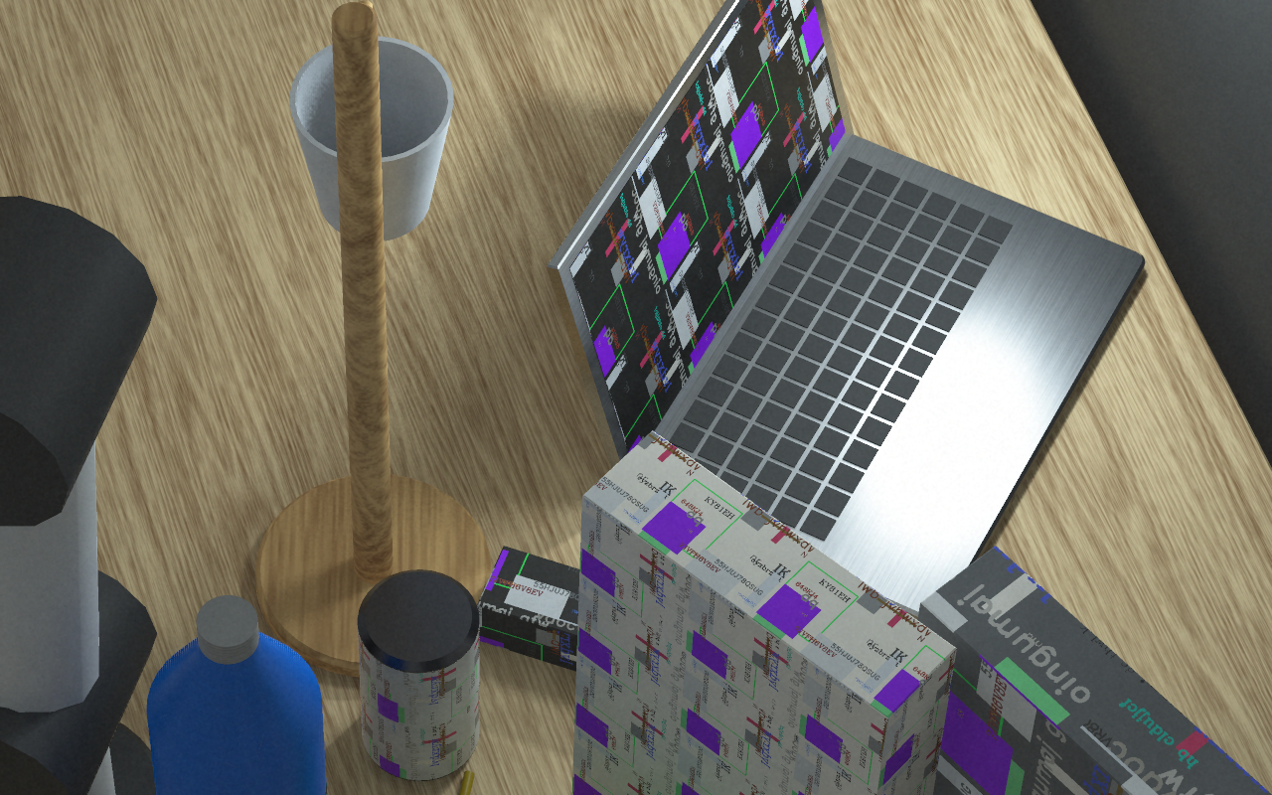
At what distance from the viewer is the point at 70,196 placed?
8.850 ft

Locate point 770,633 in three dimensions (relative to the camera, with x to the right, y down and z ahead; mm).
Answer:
(66, 116, 2166)

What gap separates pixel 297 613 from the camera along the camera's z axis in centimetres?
250.9

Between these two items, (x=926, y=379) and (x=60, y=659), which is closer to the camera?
(x=60, y=659)

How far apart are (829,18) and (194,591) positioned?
0.58 m

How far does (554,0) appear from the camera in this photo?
280.1cm

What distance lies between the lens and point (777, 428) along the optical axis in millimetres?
2595

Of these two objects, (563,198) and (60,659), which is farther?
(563,198)

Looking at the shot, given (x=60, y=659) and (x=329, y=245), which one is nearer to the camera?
(x=60, y=659)

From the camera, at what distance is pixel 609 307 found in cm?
249.9

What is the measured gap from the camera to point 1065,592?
254.9 cm

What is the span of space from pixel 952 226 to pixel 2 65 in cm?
60.2

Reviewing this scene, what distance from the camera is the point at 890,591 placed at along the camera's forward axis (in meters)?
2.53

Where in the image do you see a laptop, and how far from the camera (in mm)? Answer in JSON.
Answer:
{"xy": [828, 309], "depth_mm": 2649}

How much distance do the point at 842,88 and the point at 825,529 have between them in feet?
1.00

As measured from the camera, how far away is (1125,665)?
2182mm

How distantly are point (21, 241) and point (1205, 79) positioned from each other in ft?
2.83

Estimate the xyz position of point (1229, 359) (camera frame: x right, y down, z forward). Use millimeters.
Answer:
(364, -23, 2704)
